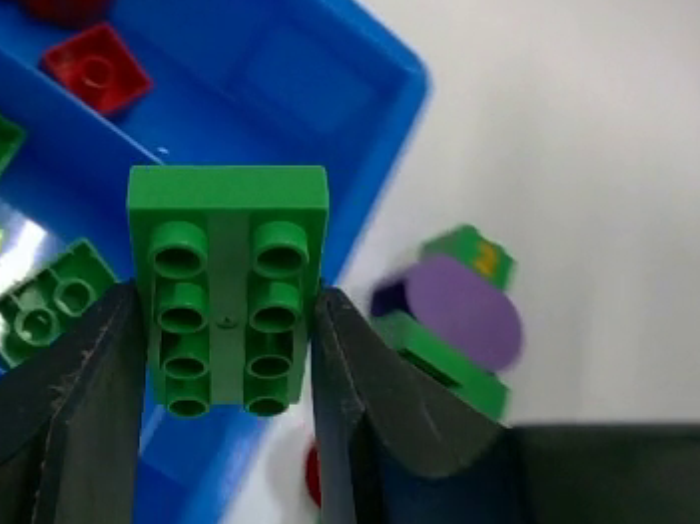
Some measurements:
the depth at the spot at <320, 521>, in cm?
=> 31.4 centimetres
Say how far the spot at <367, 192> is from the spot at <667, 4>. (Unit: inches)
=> 15.5 inches
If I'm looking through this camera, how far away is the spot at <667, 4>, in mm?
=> 555 millimetres
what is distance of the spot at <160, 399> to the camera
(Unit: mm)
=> 157 millimetres
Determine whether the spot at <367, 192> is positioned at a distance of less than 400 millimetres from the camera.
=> yes
